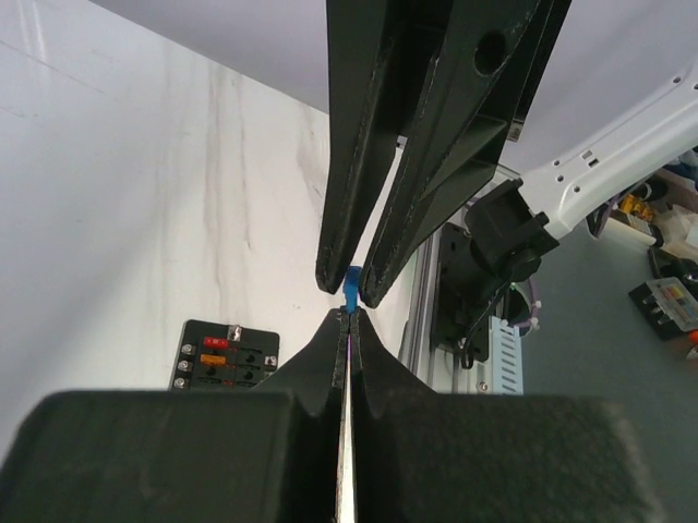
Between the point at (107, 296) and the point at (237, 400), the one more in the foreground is the point at (237, 400).
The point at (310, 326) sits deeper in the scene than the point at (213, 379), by 8 centimeters.
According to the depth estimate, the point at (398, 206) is 13 centimeters from the camera.
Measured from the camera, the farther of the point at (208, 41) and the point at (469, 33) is the point at (208, 41).
